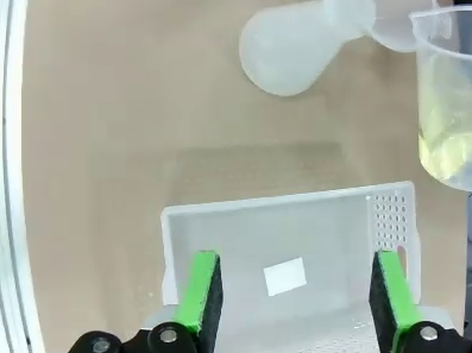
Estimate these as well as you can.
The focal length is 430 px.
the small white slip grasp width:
2.0 inches
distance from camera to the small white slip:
19.8 inches
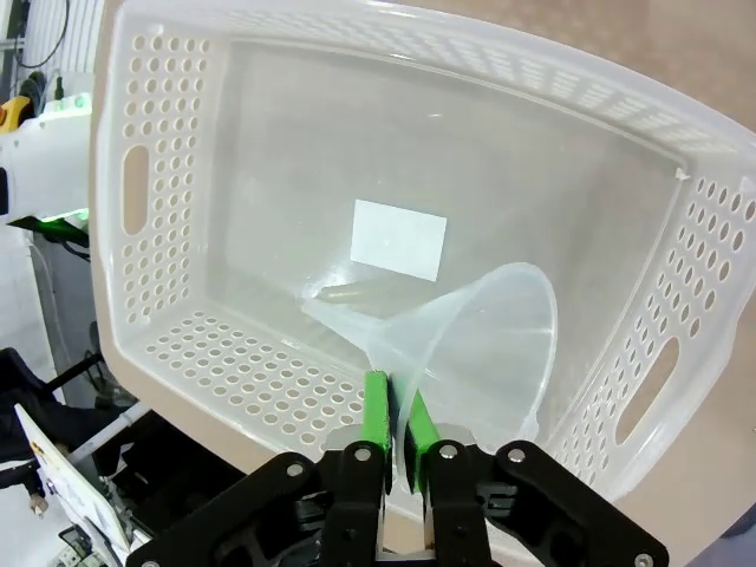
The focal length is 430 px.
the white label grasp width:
1.4 inches
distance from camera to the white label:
8.9 inches
